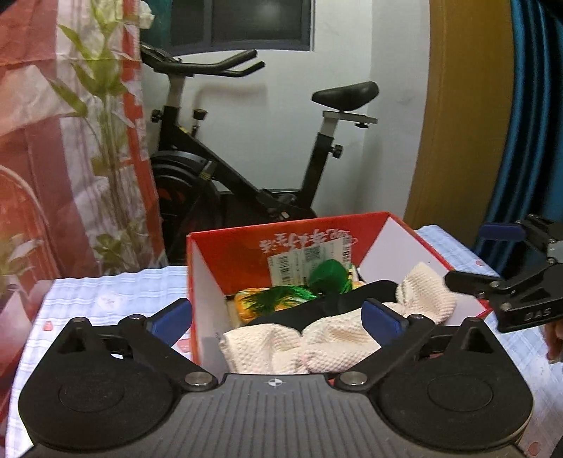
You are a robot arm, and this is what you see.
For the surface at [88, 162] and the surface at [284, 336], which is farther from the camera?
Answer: I think the surface at [88, 162].
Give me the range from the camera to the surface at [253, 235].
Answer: Somewhere near 13.4 in.
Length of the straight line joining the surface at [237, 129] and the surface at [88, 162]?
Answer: It's about 29.6 in.
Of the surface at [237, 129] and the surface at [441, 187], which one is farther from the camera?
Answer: The surface at [237, 129] is the farther one.
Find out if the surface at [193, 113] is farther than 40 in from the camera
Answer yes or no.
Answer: no
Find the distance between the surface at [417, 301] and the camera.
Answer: Its depth is about 10.2 in.
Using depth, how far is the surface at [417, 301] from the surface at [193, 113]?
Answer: Roughly 35.9 in.
